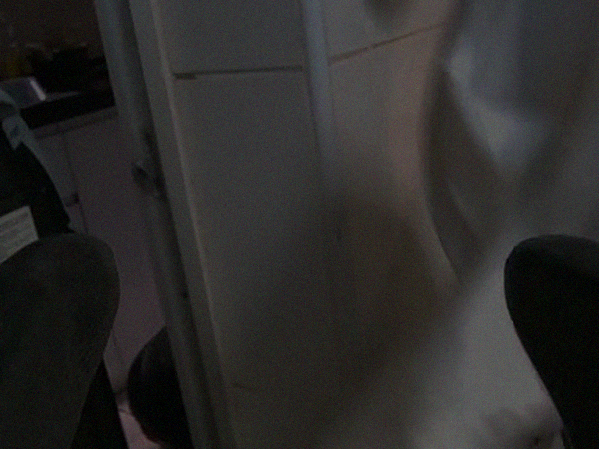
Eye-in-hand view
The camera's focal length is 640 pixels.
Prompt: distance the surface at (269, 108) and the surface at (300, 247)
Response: 107 millimeters

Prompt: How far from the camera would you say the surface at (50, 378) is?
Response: 76 millimeters

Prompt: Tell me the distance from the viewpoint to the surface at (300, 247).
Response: 479 millimeters

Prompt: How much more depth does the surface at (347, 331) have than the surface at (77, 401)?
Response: 402 millimeters

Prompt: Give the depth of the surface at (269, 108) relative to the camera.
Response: 446 millimeters

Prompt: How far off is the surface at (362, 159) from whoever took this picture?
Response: 469 millimeters

